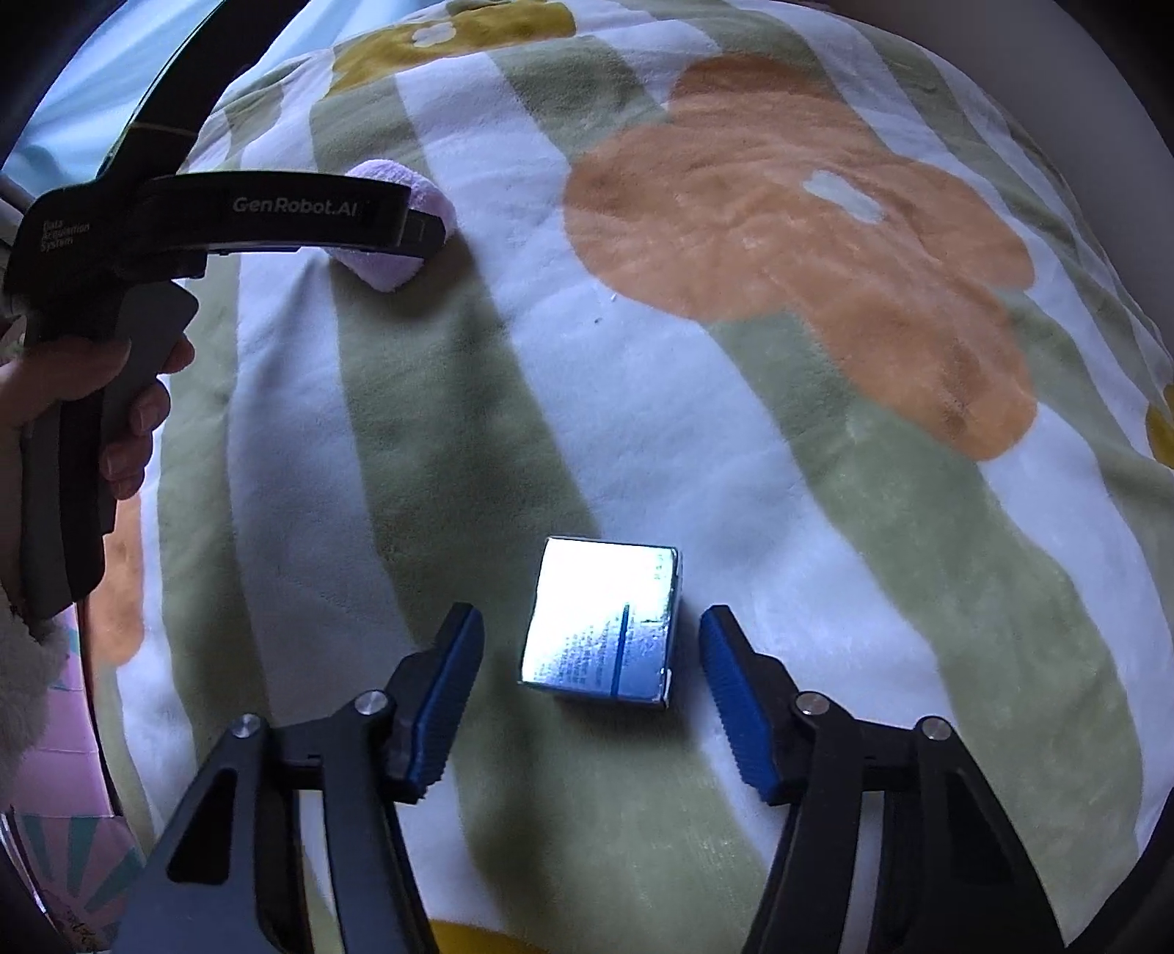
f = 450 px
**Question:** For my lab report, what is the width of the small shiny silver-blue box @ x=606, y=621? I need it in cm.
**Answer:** Roughly 3.4 cm

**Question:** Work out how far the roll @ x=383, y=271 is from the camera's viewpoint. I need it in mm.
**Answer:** Roughly 158 mm

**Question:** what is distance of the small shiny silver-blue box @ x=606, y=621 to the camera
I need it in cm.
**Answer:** Roughly 10.3 cm

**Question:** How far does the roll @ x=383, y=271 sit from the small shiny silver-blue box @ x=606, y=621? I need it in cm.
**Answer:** Roughly 16.0 cm

